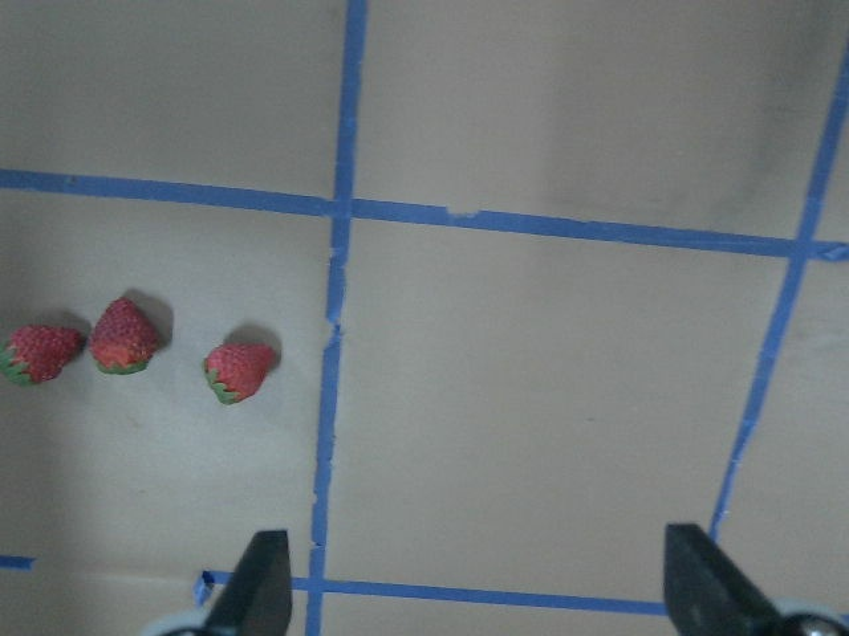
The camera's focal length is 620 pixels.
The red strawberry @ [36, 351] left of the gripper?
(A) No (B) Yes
B
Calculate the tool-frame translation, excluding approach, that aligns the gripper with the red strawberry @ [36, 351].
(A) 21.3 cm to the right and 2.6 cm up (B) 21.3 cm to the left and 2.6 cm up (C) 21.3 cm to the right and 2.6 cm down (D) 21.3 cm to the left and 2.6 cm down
B
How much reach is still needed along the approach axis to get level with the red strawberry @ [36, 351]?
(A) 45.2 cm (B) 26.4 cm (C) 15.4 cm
C
